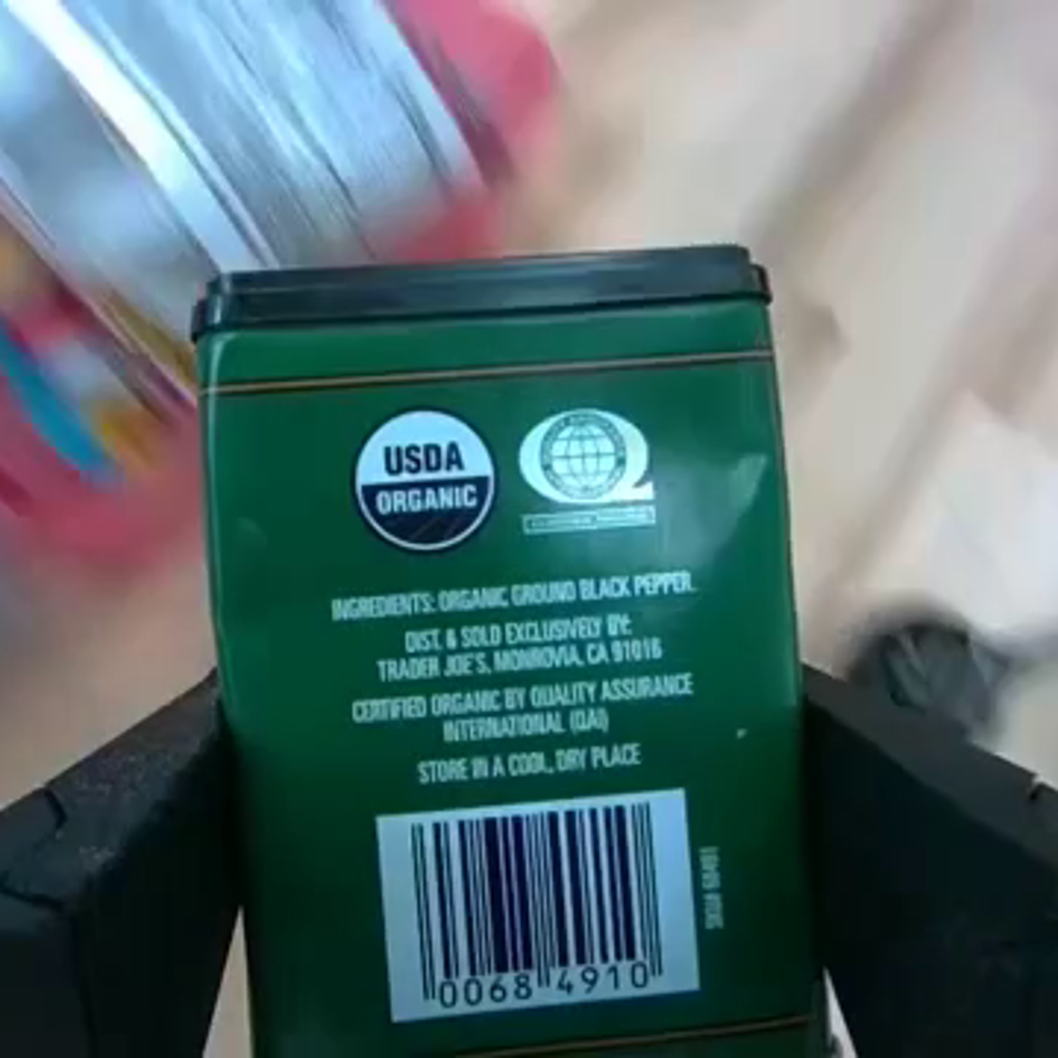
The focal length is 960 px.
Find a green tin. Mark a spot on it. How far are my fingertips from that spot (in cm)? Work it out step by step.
Where the fingertips would meet: pixel (505, 705), depth ≈ 11.0 cm
Green tin: pixel (498, 486), depth ≈ 8.4 cm
Ahead = object depth − fingertip depth = 8.4 − 11.0 = -2.6 cm
Right of the fingertips ≈ -0.3 cm
Down from the fingertips ≈ -2.4 cm
Total distance = √(ahead² + right² + down²) = √((-2.6)² + (-0.3)² + (-2.4)²) = 3.6 cm
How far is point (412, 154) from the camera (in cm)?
20.5
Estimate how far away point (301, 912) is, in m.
0.083
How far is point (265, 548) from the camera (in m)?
0.084
